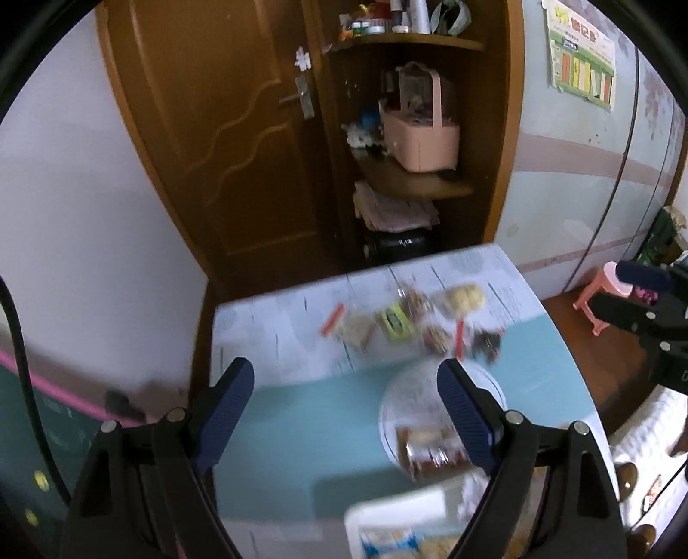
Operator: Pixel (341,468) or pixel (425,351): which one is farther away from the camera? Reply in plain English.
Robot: That's pixel (425,351).
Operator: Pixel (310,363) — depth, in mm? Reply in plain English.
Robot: Its depth is about 431 mm.
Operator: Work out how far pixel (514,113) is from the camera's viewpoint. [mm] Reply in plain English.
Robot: It's roughly 402 mm from the lens.
